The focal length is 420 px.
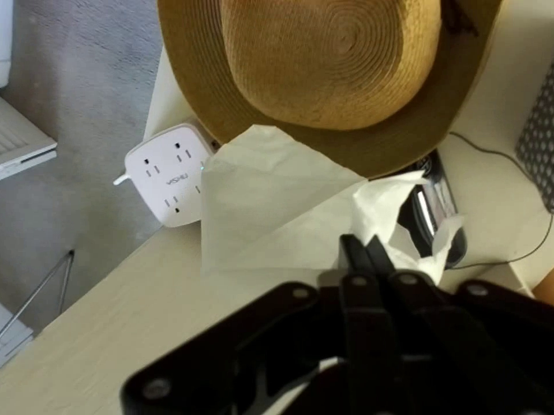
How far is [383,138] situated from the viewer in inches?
14.63

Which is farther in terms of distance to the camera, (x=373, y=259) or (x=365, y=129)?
(x=365, y=129)

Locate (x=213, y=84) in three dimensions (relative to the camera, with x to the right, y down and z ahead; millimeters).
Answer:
(-62, -121, 419)

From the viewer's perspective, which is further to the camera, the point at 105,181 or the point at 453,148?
the point at 105,181

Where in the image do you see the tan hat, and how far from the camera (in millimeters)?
[329, 64], 314 millimeters

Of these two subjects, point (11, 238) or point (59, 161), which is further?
point (11, 238)

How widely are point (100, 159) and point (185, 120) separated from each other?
1015mm

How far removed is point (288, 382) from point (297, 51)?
27.8 centimetres

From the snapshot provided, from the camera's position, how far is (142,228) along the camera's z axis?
1.43 meters

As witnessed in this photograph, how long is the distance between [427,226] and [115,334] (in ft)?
0.98

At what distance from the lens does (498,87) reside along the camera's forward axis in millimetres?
369

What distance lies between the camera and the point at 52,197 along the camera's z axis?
58.40 inches

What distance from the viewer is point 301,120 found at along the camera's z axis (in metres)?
0.32

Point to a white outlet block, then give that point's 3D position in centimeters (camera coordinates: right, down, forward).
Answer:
(171,175), at (-11.3, -3.4, 45.4)

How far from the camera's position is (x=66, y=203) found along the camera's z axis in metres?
1.48

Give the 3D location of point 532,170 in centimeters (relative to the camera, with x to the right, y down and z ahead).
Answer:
(19.7, -2.8, 32.2)

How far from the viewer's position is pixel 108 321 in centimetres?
39.1

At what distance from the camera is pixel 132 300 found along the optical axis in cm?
41.8

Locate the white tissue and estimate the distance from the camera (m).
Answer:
[277, 214], 0.176 m

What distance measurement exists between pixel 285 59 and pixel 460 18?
14.5 cm
